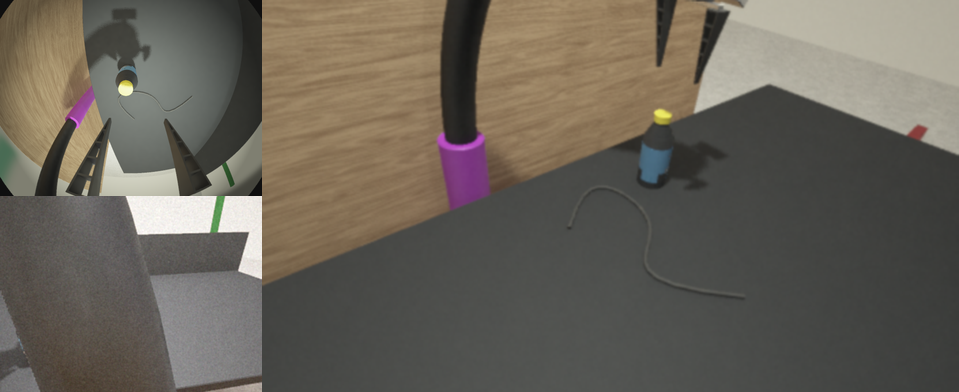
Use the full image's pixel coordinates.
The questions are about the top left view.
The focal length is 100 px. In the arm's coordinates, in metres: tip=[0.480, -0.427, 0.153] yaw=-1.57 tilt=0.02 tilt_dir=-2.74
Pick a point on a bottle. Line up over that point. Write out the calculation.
Bottle: at (126, 77)
Going straight down, the gripper lands at: (135, 87)
Error right in the picture ≈ -0.021 m
Error up in the picture ≈ 0.030 m
Picture right, in the arm's axes = (cos(yaw), sin(yaw)) = (cos(-1.57), sin(-1.57)) = (0.001, -1.000)
Picture up, in the arm's axes = (-sin(yaw), cos(yaw)) = (1.000, 0.001)
Move = error right × picture right + error up × picture up = -0.021 × (0.001, -1.000) + 0.030 × (1.000, 0.001) = (0.030, 0.021) m
Target = tip + move = (0.480, -0.427) + (0.030, 0.021) = (0.510, -0.406) m
Distance to move = √(0.030² + 0.021²) = 0.037 m
Already lined up (within 0.02 m)? 0.037 ≥ 0.02, so no
